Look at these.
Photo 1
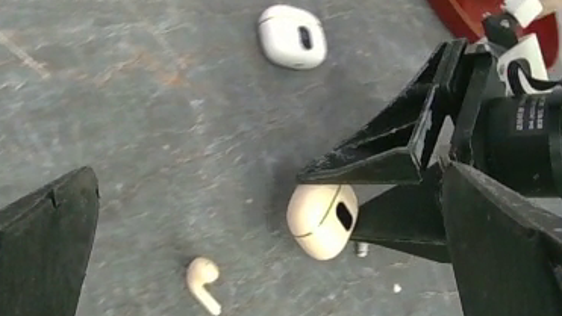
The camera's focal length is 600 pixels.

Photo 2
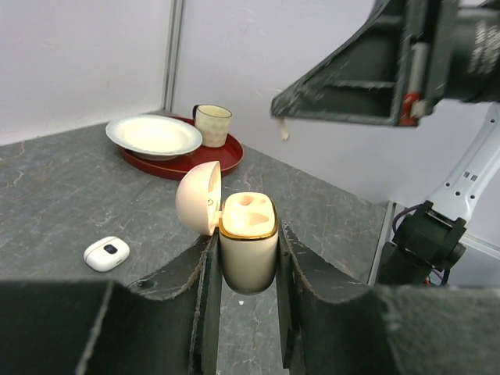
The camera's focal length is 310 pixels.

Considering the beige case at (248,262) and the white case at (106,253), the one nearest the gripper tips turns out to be the beige case.
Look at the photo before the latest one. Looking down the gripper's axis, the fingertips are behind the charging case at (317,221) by 8.3 cm.
